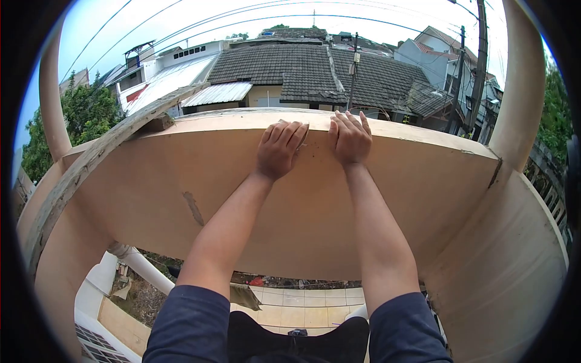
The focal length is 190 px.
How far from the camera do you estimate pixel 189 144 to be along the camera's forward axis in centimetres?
46.1

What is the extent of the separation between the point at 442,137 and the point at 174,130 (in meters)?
0.853

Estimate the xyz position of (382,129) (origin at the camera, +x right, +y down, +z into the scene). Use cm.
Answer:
(23.7, -14.5, 45.9)

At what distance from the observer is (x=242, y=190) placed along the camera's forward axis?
1.206ft

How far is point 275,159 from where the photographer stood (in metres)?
0.412

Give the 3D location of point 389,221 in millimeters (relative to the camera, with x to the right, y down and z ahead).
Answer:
(165, 71, 296)

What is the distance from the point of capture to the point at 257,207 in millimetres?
376

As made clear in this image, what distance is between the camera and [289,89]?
8.571 meters

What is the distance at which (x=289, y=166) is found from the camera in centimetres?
43.1

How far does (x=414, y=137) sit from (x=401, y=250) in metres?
0.351

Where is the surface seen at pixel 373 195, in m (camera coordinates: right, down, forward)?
(0.153, 0.026, 0.345)

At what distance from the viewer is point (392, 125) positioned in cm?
49.4

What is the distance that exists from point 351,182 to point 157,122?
594 millimetres

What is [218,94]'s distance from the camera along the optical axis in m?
8.398

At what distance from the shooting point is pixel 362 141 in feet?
1.320
